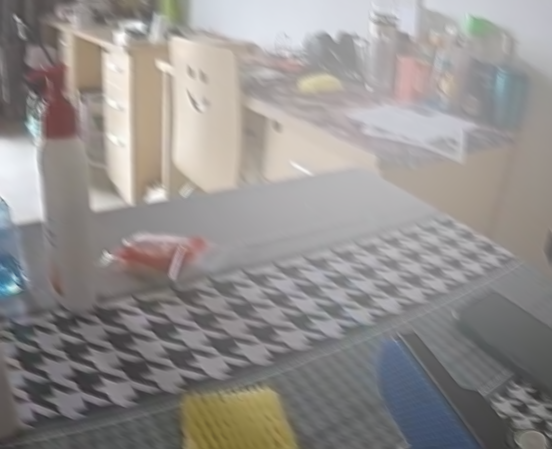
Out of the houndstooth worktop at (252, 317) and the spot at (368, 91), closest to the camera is the houndstooth worktop at (252, 317).
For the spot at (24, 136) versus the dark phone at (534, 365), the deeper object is the spot at (24, 136).
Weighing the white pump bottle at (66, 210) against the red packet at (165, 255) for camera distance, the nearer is the white pump bottle.
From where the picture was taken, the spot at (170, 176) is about 161.2cm away.
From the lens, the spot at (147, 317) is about 38.7cm away.
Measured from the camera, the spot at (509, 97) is 109.5cm away.
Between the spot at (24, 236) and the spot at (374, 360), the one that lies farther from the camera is the spot at (24, 236).
